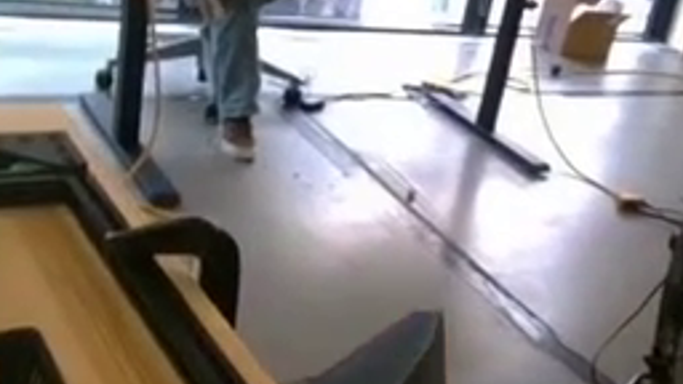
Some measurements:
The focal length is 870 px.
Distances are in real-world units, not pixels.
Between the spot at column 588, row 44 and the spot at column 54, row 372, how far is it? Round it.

4.5 metres

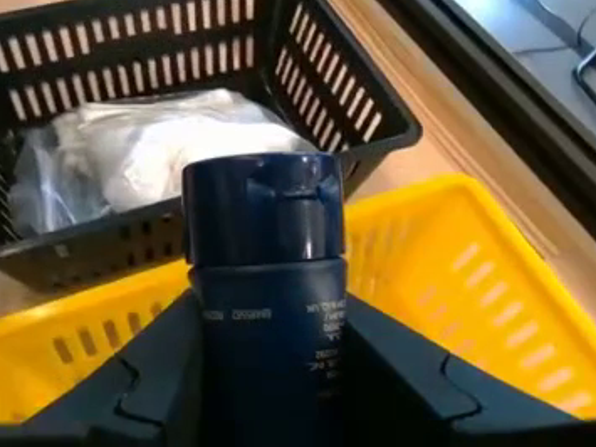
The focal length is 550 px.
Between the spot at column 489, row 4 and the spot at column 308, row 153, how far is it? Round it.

2.0 metres

